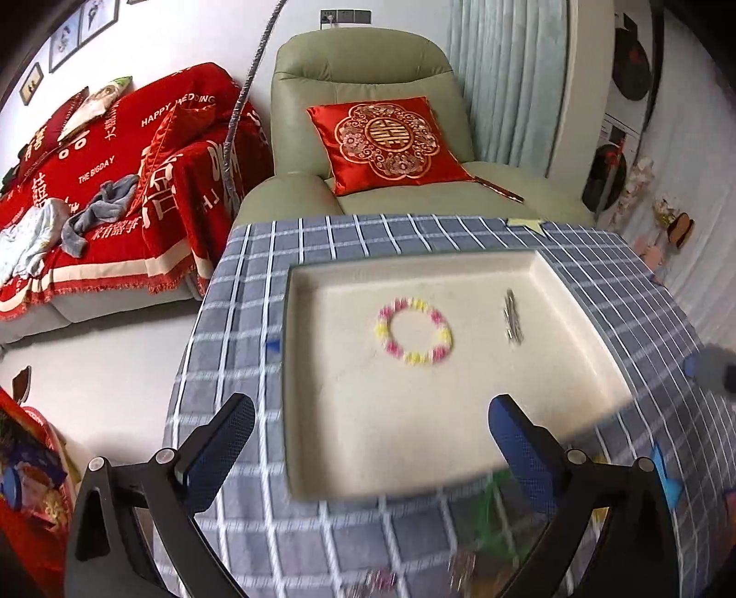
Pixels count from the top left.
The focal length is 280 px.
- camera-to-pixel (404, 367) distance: 22.6 centimetres
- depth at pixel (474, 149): 104.1 centimetres
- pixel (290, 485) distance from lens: 13.5 centimetres
